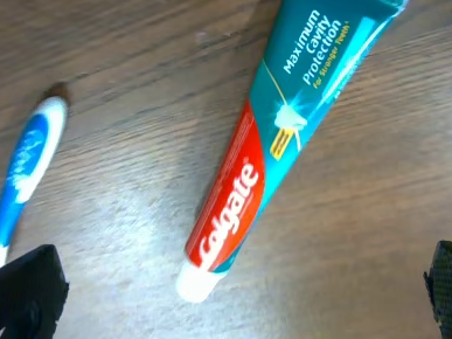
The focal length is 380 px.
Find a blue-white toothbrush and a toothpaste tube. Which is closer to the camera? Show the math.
Blue-white toothbrush: pixel (34, 147), depth ≈ 13.7 cm
Toothpaste tube: pixel (343, 1), depth ≈ 10.9 cm
Comparison: 10.9 < 13.7
Closer to the camera: toothpaste tube
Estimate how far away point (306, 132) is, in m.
0.12
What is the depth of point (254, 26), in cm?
12.2
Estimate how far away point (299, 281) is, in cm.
18.5
